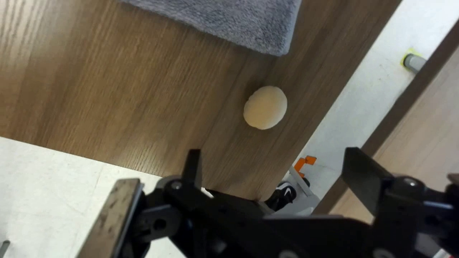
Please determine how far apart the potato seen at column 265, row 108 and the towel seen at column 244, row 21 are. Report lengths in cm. 9.6 centimetres
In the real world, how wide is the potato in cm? 5.7 centimetres
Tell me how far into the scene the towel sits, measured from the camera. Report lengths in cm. 26.5 centimetres
